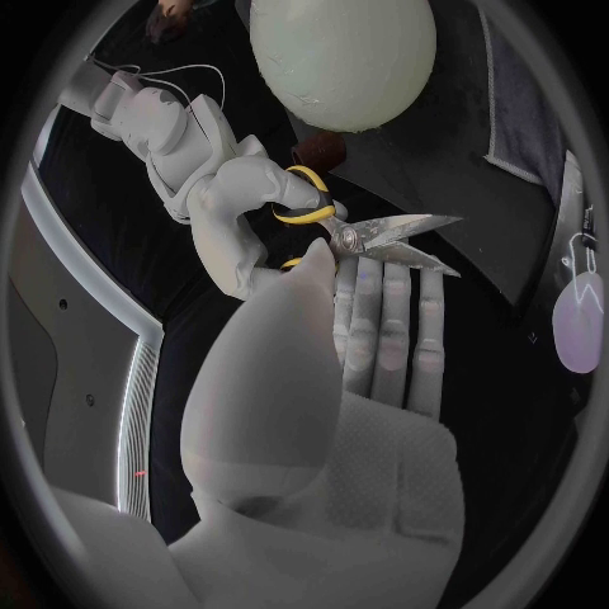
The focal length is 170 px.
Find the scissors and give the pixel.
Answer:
[381,234]

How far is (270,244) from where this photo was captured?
92.9 cm

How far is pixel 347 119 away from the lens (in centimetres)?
11.5
